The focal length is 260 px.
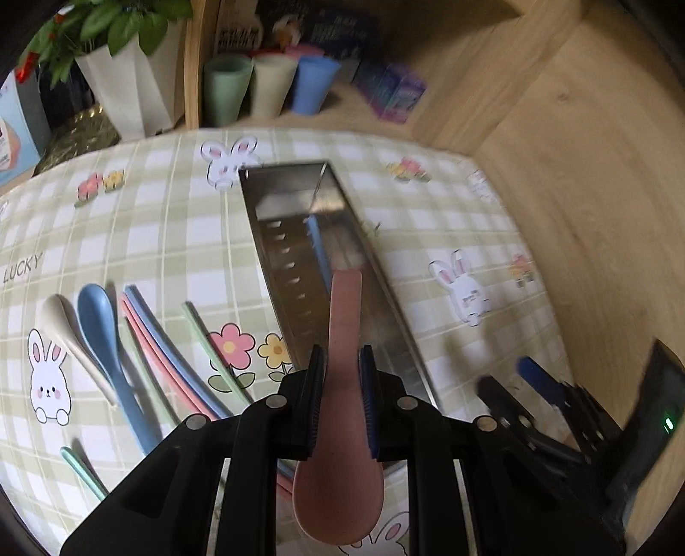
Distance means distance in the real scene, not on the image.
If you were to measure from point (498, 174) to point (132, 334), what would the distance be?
2.057 ft

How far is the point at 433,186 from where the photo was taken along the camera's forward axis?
14.76 inches

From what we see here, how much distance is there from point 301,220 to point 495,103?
0.44 meters

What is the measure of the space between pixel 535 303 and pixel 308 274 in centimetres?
37.5

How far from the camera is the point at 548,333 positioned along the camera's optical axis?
33.6cm

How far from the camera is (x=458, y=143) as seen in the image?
0.44m

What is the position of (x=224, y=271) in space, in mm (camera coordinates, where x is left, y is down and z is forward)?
(104, -11, 218)

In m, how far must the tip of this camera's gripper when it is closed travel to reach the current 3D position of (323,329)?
0.10

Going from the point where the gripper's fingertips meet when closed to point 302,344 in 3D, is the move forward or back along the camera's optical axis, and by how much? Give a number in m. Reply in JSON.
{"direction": "forward", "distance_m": 0.082}

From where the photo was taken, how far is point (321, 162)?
0.26 m

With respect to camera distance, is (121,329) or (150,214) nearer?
(121,329)

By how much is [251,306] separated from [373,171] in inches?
9.84

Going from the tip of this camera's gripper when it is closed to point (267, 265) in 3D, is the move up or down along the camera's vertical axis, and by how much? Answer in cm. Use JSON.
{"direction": "up", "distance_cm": 4.9}

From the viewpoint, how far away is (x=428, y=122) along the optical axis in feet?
1.40

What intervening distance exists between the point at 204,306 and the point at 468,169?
0.52 m

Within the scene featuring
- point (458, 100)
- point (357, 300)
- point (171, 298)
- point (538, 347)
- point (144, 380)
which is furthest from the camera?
point (458, 100)

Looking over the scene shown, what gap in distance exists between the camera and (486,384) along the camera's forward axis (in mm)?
152

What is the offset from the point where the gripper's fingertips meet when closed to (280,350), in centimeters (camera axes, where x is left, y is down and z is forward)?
(4.9, 1.9, 7.5)

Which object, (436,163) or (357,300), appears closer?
(357,300)

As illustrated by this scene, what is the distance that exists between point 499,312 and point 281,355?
284mm

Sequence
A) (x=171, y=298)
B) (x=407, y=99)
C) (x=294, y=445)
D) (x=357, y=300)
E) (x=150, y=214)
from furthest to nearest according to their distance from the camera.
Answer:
(x=407, y=99), (x=150, y=214), (x=171, y=298), (x=357, y=300), (x=294, y=445)

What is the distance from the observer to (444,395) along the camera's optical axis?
0.763 ft

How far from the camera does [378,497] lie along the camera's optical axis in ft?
0.26

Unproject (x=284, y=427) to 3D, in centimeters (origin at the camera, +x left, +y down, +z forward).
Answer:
(1.7, 4.4, 7.1)

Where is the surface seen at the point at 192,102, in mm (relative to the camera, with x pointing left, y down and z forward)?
(187, -230, 233)

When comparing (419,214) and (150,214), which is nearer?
(150,214)

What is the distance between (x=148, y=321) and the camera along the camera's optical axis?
0.563 feet
